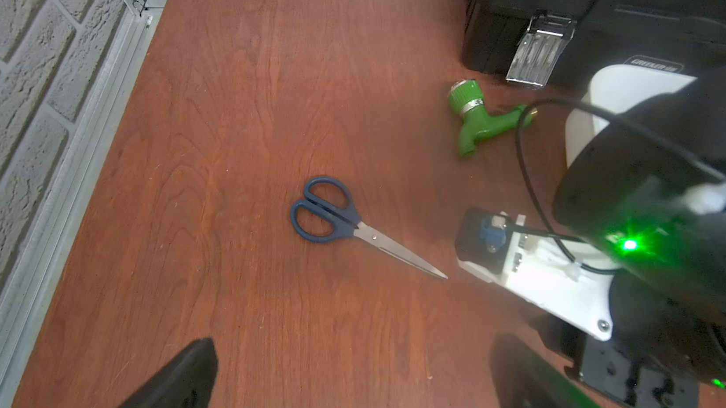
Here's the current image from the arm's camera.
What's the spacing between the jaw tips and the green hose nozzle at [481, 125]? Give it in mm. 301
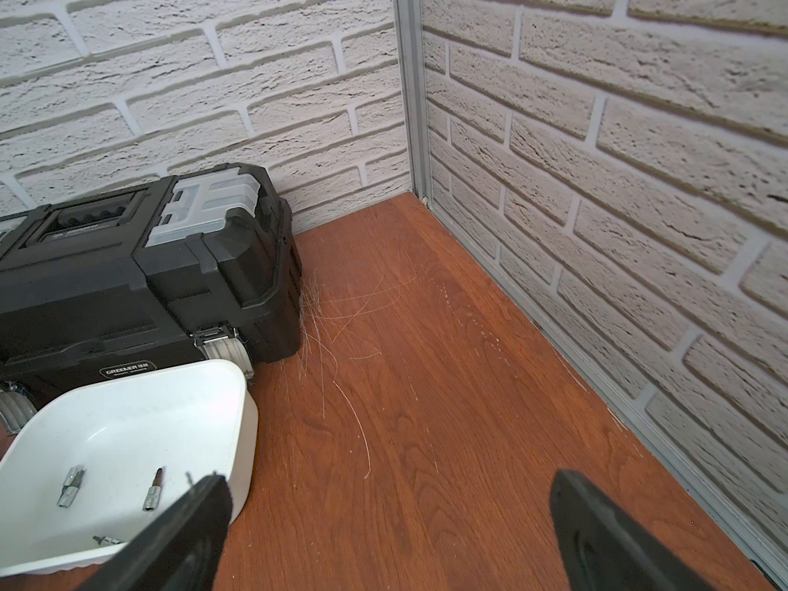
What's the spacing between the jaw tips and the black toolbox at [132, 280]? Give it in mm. 347
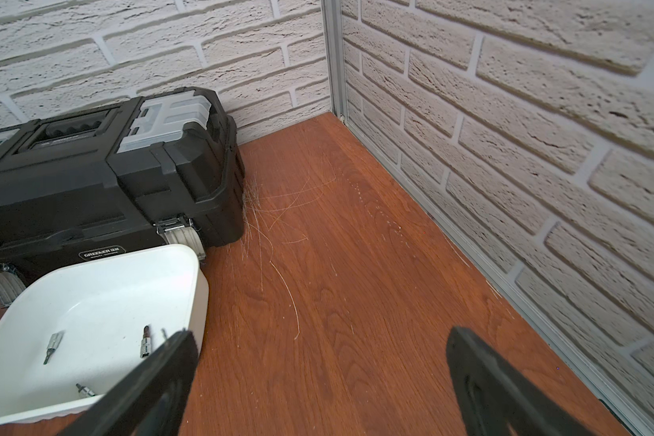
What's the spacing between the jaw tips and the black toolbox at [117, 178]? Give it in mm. 338
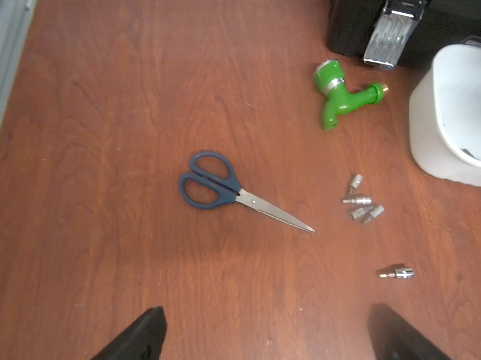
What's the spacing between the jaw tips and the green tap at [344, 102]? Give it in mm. 273
